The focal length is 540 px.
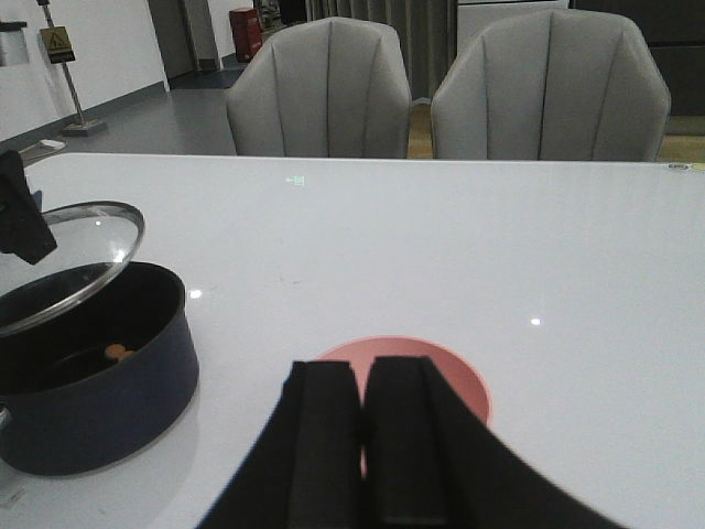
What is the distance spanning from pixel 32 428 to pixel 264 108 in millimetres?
1128

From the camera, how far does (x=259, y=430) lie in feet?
1.364

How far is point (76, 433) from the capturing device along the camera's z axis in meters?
0.370

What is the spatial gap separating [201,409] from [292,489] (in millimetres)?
395

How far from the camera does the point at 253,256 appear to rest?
665 millimetres

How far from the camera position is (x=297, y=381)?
4.00 inches

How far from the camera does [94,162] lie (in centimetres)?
104.3

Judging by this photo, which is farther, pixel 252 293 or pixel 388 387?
pixel 252 293

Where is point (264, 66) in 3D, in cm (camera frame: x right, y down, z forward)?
(-21.3, -46.5, 136.8)

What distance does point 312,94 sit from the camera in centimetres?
139.7

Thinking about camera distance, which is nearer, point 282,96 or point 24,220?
point 24,220

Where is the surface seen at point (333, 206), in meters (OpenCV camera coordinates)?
(-0.023, -0.065, 0.778)

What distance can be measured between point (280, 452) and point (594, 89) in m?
1.244

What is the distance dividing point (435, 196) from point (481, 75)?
22.01 inches

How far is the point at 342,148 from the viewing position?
4.641ft

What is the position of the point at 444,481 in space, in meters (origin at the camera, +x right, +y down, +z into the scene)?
(0.013, 0.032, 0.077)

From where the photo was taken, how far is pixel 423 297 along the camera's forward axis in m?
0.558

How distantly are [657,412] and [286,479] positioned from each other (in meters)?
0.412

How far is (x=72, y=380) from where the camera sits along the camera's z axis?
471mm

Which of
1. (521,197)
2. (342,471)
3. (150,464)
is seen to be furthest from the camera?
(521,197)

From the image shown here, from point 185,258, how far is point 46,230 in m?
0.298

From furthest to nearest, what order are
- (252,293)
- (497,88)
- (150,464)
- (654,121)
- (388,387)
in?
(497,88) > (654,121) > (252,293) > (150,464) > (388,387)
